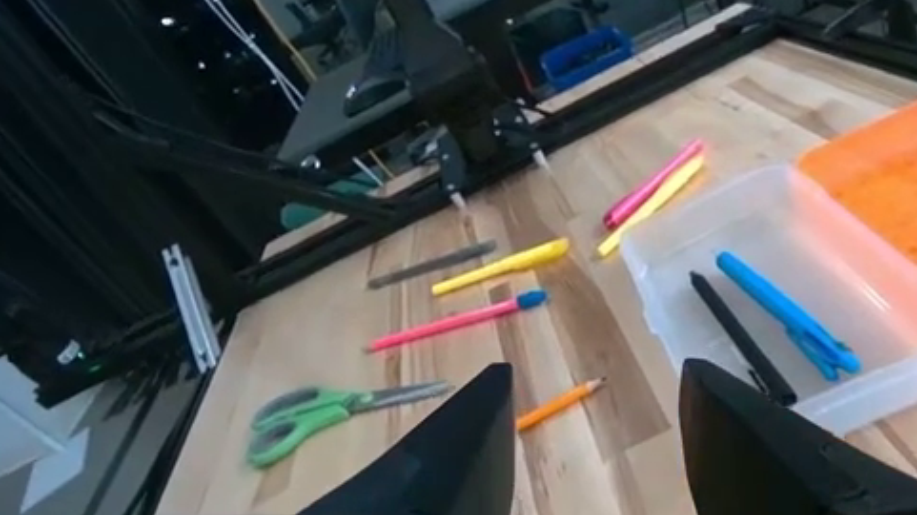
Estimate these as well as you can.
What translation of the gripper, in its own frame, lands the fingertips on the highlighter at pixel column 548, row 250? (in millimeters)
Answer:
left by 1mm / down by 110mm / forward by 416mm
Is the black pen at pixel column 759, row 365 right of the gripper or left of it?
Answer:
right
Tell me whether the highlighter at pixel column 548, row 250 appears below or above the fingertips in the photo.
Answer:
above
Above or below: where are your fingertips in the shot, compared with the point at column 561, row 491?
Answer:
above
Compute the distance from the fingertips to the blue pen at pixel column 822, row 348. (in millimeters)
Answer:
roughly 260mm
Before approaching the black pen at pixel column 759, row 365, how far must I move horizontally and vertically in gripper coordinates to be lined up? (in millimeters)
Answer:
right by 114mm / down by 109mm
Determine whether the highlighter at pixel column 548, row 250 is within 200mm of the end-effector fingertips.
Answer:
no
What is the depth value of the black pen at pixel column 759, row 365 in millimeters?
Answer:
roughly 343mm
